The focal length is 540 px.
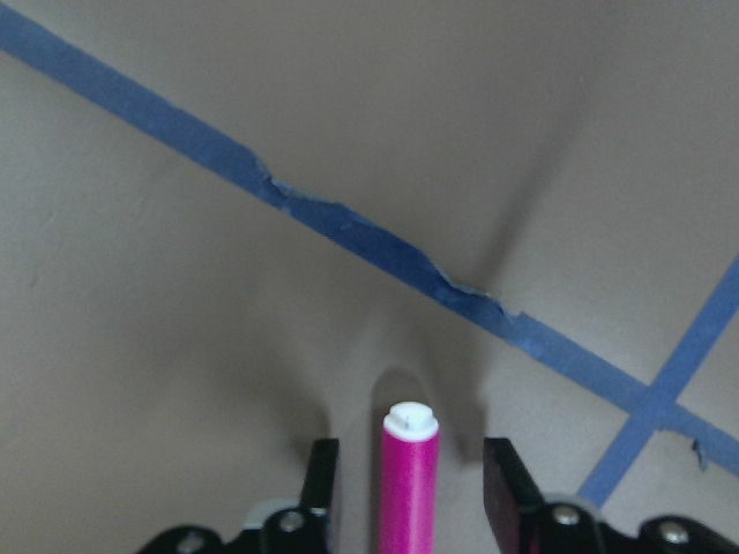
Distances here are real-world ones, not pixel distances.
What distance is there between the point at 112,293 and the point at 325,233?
6.0 cm

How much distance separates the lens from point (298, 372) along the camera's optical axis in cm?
15.3

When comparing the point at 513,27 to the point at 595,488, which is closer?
the point at 513,27

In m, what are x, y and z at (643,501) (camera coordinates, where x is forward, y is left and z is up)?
(0.168, -0.085, -0.070)

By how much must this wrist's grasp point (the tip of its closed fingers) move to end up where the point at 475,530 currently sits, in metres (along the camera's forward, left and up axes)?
(0.005, -0.020, -0.020)

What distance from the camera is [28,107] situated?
0.136 metres

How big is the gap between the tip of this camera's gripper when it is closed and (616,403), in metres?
0.065

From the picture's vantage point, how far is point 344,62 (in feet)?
0.456

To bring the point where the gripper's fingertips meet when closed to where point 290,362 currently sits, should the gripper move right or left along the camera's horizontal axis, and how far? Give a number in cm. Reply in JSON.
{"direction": "left", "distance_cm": 3.5}

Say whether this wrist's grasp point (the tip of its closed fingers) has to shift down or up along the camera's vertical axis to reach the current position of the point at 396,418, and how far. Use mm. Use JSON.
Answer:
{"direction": "up", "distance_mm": 18}

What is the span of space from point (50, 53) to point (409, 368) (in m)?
0.125

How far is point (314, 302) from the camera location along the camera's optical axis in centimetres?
15.0

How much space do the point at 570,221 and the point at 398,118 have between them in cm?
5.6

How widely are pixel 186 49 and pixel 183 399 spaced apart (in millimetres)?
94

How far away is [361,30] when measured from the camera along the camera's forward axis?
13.8 centimetres

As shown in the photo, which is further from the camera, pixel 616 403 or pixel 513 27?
pixel 616 403

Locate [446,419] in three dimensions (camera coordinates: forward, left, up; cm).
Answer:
(15.8, -2.2, -4.2)

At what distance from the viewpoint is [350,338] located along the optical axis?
0.152 m

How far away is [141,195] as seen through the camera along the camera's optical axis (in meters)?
0.142

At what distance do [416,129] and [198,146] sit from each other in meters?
0.058

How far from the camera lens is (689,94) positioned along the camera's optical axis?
14.6 centimetres

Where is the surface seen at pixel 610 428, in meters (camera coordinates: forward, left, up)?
(0.162, -0.072, -0.046)

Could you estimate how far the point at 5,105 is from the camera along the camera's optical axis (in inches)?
5.34

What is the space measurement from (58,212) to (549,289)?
0.135m
